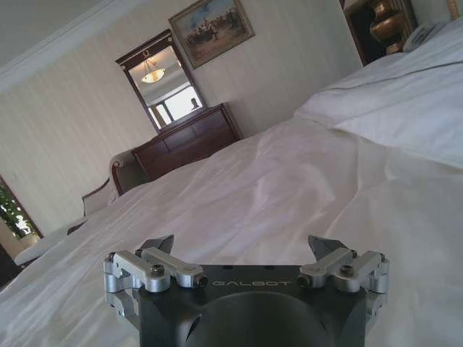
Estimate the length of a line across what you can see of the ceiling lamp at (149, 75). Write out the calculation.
Physical size ~ 23.8 cm
Edges: (146, 82), (156, 65)
Size in the image = sqrt((156 - 146)**2 + (82 - 65)**2) = 20 px
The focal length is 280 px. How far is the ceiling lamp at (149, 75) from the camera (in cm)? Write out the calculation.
Depth = focal length * physical size / size in the image = 280 * 23.8 / 20 = 333.2 cm
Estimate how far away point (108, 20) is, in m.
3.249
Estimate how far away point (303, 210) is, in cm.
42.5
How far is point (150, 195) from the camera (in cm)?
112.7
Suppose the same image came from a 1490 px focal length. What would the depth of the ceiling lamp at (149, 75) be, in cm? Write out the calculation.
Depth = focal length * physical size / size in the image = 1490 * 23.8 / 20 = 1773.1 cm
